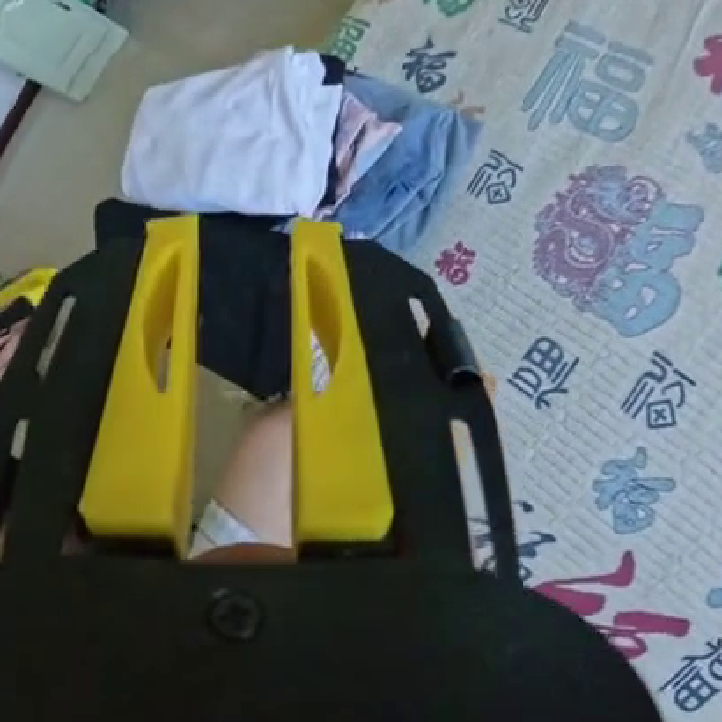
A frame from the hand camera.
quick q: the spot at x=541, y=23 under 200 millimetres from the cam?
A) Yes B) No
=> B
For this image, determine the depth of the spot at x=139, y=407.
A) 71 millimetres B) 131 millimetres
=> A
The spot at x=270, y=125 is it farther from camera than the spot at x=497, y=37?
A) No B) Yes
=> A
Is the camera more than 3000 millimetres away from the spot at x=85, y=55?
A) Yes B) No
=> B
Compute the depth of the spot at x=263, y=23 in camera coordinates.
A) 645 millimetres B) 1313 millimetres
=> B
